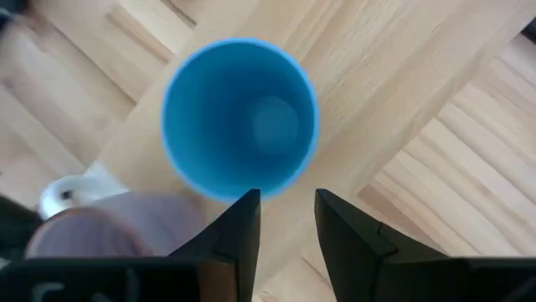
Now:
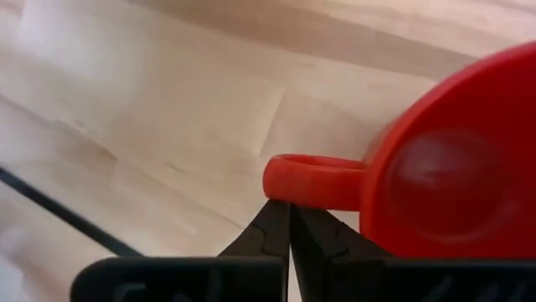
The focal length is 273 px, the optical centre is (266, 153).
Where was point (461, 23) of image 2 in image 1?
[420, 211]
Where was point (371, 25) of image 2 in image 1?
[389, 196]
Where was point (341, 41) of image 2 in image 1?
[375, 197]
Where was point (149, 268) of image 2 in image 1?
on the gripper
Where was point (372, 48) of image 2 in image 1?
[386, 205]
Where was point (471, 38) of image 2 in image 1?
[421, 218]
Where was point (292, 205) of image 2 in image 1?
on the gripper
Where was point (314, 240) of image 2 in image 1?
on the gripper
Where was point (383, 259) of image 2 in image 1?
on the gripper
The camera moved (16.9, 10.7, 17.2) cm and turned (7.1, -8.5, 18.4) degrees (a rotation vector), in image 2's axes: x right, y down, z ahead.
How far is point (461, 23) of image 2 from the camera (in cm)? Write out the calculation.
In image 1: (420, 211)
Lens distortion: small
With the camera's turn undone = (420, 211) rotated by (-7.1, 8.5, -18.4) degrees = (501, 189)
Parallax in y = 189 - 23 = 166 px
Pixels from centre = 189 - 153 = 36 px
Depth = (focal length * move down - pixels from centre * move ahead) / parallax = (273 * 10.7 - 36 * 17.2) / 166 = (2921.1 - 619.2) / 166 = 2301.9 / 166 = 13.9 cm
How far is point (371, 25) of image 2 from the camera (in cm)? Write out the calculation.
In image 1: (389, 196)
Lens distortion: small
With the camera's turn undone = (389, 196) rotated by (-7.1, 8.5, -18.4) degrees = (458, 183)
Parallax in y = 183 - 25 = 158 px
Pixels from centre = 183 - 153 = 30 px
Depth = (focal length * move down - pixels from centre * move ahead) / parallax = (273 * 10.7 - 30 * 17.2) / 158 = (2921.1 - 516) / 158 = 2405.1 / 158 = 15.2 cm
